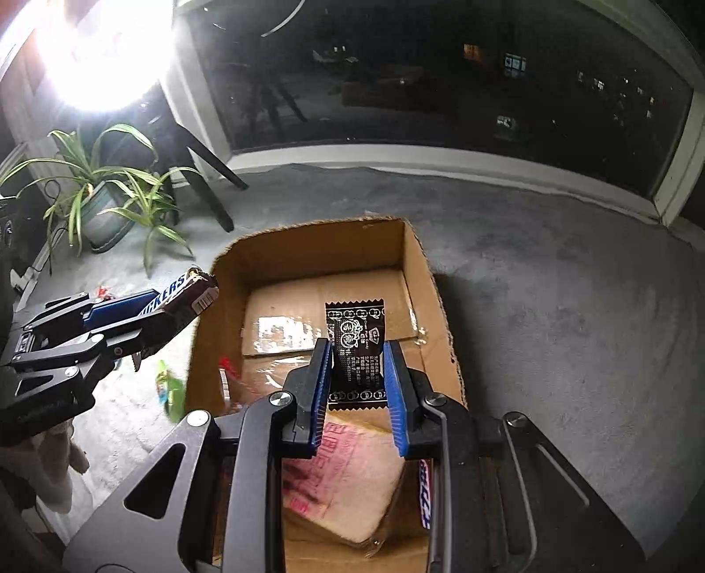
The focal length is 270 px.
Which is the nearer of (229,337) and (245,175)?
(229,337)

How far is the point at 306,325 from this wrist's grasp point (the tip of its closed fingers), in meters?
0.113

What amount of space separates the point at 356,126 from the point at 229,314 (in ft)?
1.031

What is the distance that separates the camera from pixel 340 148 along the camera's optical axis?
0.382 m

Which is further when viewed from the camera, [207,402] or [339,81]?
[339,81]

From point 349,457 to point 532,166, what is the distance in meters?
0.440

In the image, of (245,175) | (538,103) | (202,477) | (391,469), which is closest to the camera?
(202,477)

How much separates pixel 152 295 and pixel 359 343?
0.136m

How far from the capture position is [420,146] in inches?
14.31

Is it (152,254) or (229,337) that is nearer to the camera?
(229,337)

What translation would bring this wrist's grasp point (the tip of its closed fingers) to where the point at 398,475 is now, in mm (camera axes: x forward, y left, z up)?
(0, -26, -81)

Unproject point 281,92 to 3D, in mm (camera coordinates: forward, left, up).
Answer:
(322, 107, 275)

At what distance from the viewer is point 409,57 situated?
257 mm

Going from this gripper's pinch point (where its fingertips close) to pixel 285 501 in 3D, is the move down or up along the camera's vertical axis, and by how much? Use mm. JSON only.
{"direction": "down", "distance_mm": 103}

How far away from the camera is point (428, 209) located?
310mm

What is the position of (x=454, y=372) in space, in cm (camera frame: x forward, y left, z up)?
(14.3, -5.9, -5.4)

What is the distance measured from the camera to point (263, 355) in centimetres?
22.1

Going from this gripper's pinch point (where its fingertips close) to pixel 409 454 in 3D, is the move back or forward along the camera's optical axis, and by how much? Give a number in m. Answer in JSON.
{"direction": "back", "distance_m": 0.066}

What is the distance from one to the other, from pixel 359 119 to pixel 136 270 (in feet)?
1.323

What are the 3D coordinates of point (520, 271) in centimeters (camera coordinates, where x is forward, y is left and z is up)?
(24.7, -17.5, 0.7)

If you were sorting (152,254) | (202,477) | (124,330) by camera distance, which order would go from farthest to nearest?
(152,254), (124,330), (202,477)

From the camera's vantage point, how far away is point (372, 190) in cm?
34.0

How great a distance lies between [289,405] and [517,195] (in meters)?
0.376

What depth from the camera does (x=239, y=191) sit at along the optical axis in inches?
15.01

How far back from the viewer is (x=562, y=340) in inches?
7.76

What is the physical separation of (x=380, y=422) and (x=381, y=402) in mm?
84

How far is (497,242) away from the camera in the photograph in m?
0.271
